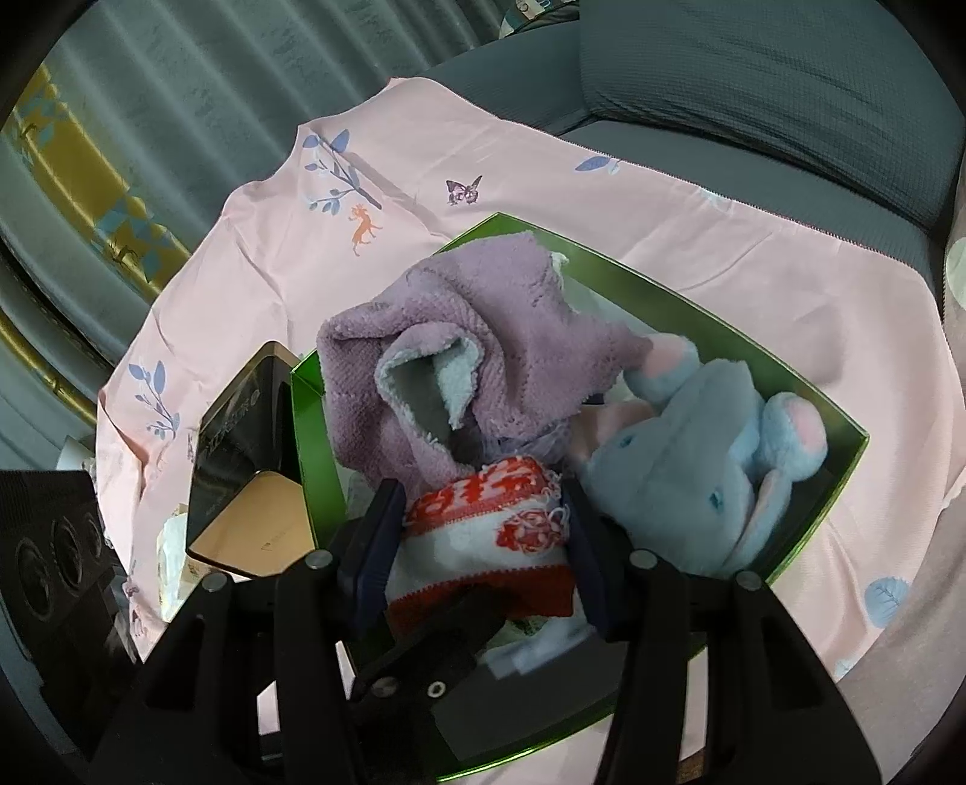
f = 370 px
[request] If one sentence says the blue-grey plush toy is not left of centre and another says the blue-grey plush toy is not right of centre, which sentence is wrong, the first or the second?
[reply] the second
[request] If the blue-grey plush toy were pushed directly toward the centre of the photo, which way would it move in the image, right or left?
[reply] left
